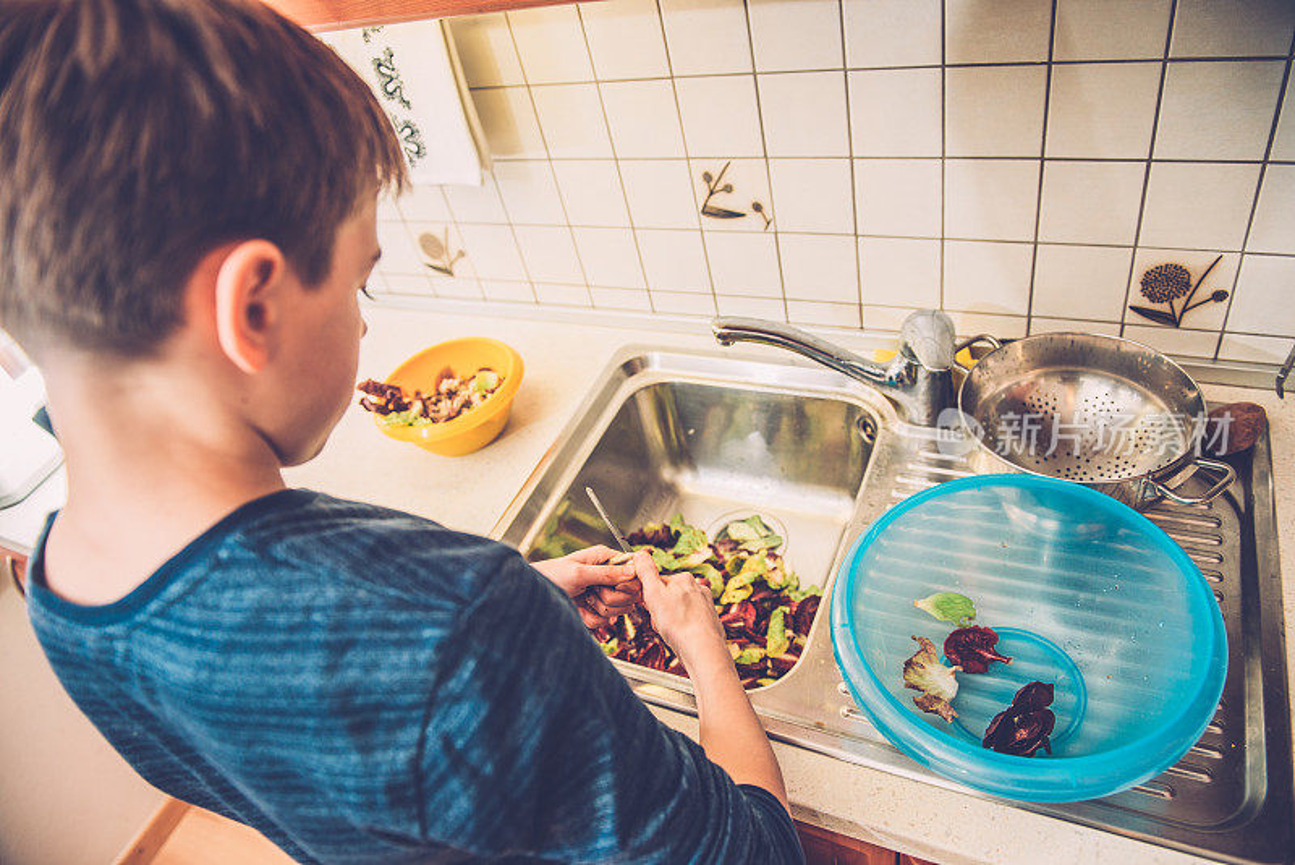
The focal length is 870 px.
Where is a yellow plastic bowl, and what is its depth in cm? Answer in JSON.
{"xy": [470, 420], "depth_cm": 104.8}
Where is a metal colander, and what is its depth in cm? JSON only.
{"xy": [1088, 415], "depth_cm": 86.5}
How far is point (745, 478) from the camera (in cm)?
116.4
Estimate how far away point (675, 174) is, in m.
1.024
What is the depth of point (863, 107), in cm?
88.1
